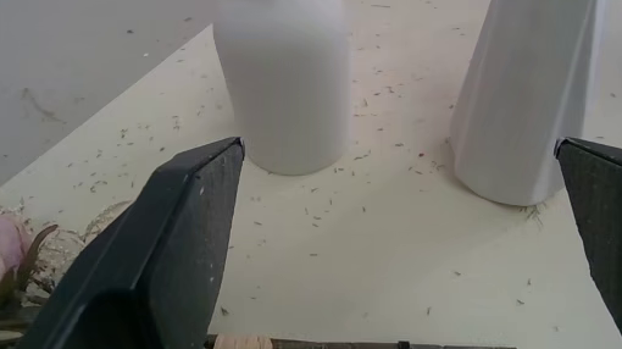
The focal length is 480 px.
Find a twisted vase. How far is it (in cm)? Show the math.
Position in the image: (533, 68)
Edges: (476, 47), (592, 85)
Apparent span = √((592 − 476)² + (85 − 47)²) = 122 px
True span ≈ 5.9 cm
Depth = focal length × true span ÷ apparent span = 480 × 5.9 ÷ 122 = 23.2 cm
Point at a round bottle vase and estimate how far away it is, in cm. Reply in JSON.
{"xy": [281, 49], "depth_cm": 24.6}
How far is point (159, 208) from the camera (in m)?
0.069
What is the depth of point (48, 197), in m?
0.306
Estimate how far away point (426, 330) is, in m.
0.233
